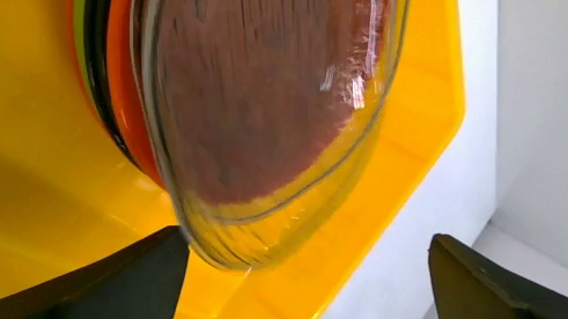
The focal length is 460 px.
From the lens, the top dish at (267, 57) is about 17 centimeters away.
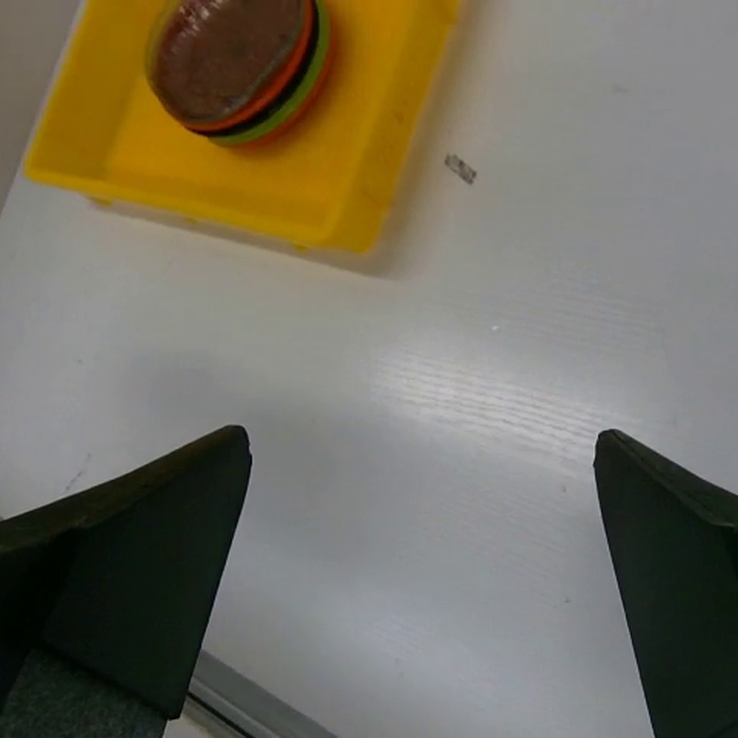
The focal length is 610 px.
From the lens, the bin at (349, 169) is about 39 centimeters away.
